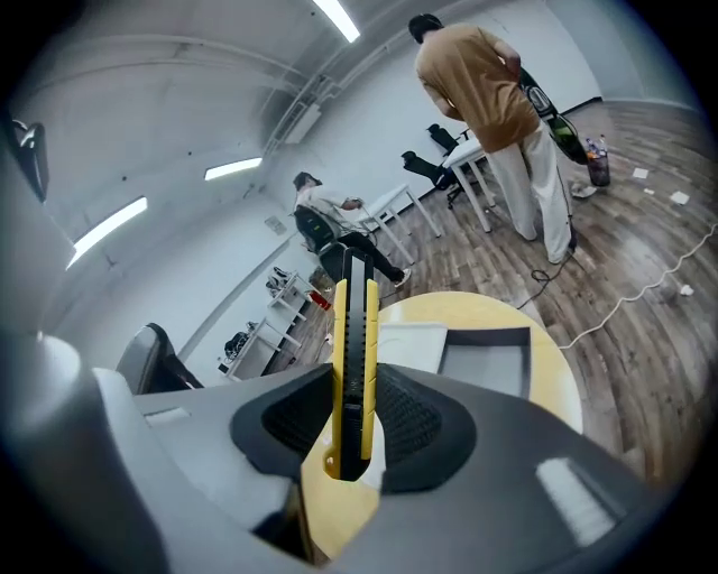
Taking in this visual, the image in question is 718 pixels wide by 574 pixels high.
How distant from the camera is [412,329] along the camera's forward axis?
0.884ft

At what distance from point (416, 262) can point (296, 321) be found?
8.854 ft

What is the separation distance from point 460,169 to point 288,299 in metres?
3.416

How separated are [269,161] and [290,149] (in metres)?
0.515

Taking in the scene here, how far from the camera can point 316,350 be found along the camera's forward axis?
6.756ft

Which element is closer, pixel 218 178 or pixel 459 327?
pixel 459 327

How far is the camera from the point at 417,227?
2.330 metres

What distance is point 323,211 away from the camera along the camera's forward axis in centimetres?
125.8

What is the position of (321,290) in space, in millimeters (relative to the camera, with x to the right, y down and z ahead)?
(-745, 208, 3472)

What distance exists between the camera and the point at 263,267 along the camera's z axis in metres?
3.160

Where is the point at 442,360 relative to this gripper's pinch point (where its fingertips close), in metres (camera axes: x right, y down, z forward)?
(0.151, 0.082, 0.146)

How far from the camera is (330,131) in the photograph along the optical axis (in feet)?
8.318

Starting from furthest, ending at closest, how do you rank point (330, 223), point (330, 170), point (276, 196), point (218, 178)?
point (276, 196)
point (330, 170)
point (218, 178)
point (330, 223)

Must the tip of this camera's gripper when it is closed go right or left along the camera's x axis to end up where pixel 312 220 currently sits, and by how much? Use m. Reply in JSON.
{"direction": "left", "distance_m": 0.344}

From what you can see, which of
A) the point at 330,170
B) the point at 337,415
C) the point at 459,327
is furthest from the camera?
the point at 330,170

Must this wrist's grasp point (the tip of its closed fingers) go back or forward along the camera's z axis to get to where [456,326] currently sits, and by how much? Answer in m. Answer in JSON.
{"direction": "forward", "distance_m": 0.180}

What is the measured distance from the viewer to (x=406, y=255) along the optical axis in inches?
71.12

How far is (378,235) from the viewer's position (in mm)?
3350

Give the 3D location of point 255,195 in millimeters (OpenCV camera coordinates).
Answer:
(-2411, -2024, 3399)

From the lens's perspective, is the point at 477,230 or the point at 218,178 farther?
the point at 218,178

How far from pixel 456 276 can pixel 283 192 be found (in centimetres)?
406.7

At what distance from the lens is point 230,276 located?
2604 mm

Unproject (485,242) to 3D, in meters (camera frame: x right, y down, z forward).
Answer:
(1.062, -0.317, 1.187)

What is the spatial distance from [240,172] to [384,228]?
3.077 metres

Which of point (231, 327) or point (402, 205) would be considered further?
point (402, 205)

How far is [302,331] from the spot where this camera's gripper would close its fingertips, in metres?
2.997

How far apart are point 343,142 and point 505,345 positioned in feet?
11.994
